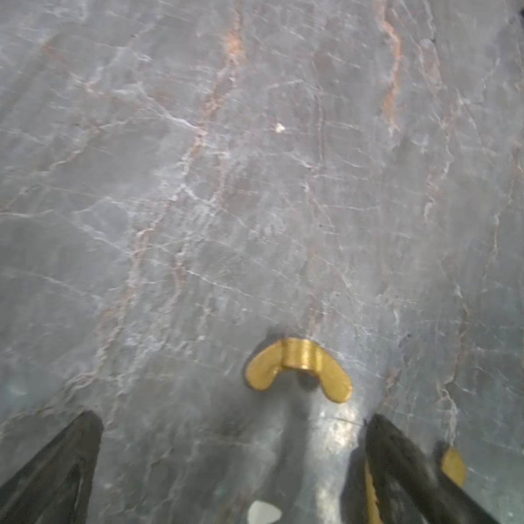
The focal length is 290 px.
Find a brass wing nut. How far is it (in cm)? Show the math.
Pixel: (292, 353)
Endpoints: (251, 360), (348, 375)
Apparent span = √((348 − 251)² + (375 − 360)²) = 98 px
Actual span ≈ 3.7 cm
Distance from the camera = focal length × actual span ÷ apparent span = 290 × 3.7 ÷ 98 = 10.9 cm
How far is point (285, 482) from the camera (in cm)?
10.8
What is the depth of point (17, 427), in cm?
10.0
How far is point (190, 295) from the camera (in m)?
0.12
